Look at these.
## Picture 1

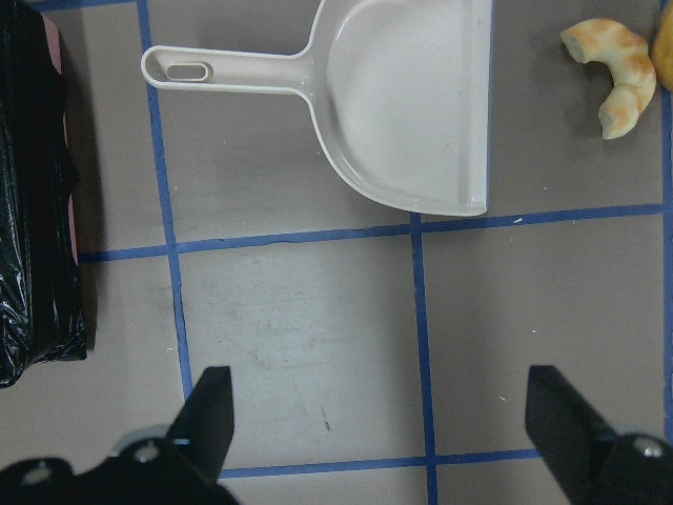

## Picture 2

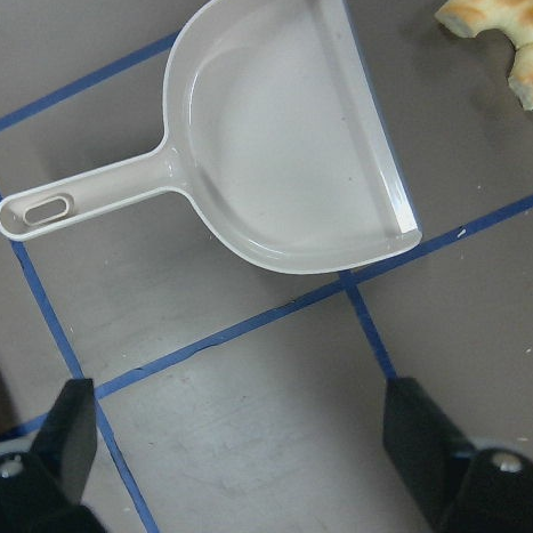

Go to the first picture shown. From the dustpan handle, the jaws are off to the right as seen in the photo.
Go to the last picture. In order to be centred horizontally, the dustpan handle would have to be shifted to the right.
